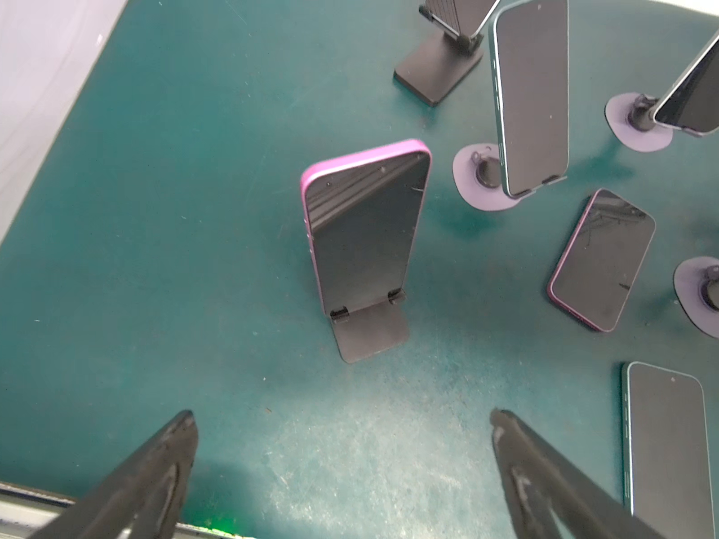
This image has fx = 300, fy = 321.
Q1. Is the distance from the camera to the spot at pixel x=406, y=204 greater than the distance to the teal phone at x=533, y=93? (yes/no)
A1. No.

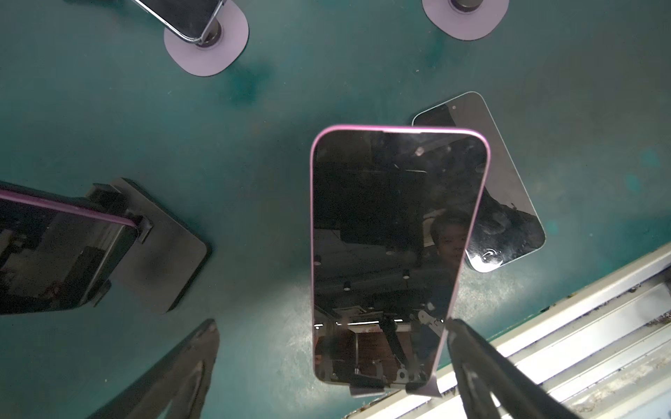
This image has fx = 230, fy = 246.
Q2. Is the distance from the camera to the spot at pixel x=351, y=63 greater than the distance to the purple-edged phone at x=384, y=236? (yes/no)
A2. Yes.

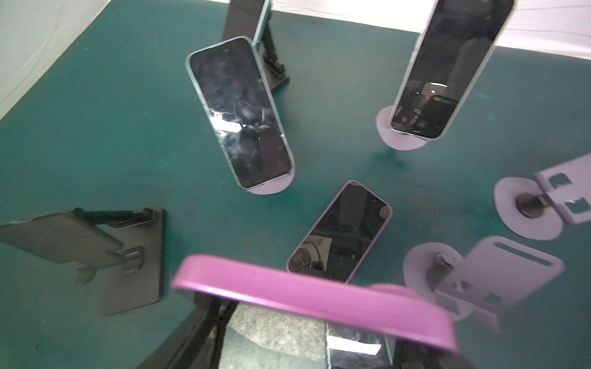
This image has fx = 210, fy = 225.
Q3. Is the distance from the camera to the purple phone at x=313, y=294 greater than the distance to the black stand at x=95, y=255? (yes/no)
A3. No.

